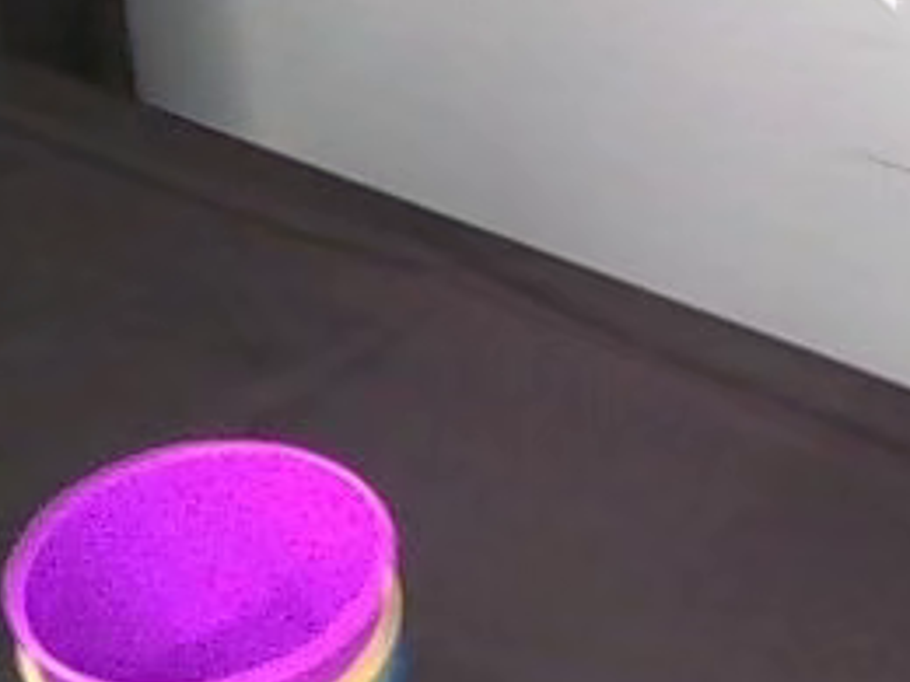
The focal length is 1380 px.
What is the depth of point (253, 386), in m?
0.460
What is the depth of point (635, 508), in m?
0.417
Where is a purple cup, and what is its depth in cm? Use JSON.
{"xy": [204, 585], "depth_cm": 26.6}
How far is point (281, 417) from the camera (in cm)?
44.6
